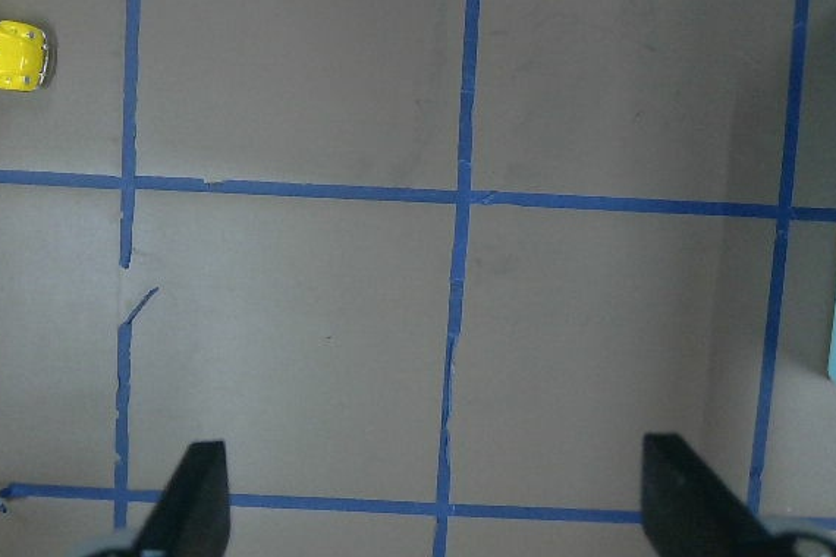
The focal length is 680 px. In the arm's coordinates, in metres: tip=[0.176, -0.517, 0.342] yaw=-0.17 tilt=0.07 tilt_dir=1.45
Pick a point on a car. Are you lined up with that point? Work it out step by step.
Car: pixel (6, 53)
Where the gripper would land: (400, 275)
Gap right in the image ≈ -0.268 m
Gap up in the image ≈ 0.163 m
Image right, in the arm's axes = (cos(yaw), sin(yaw)) = (cos(-0.17), sin(-0.17)) = (0.986, -0.169)
Image up, in the arm's axes = (-sin(yaw), cos(yaw)) = (0.169, 0.986)
Move = gap right × image right + gap up × image up = -0.268 × (0.986, -0.169) + 0.163 × (0.169, 0.986) = (-0.237, 0.206) m
Goal = tip + move = (0.176, -0.517) + (-0.237, 0.206) = (-0.061, -0.311) m
Distance to move = √((-0.237)² + 0.206²) = 0.314 m
Lined up (within 0.02 m)? 0.314 ≥ 0.02, so no
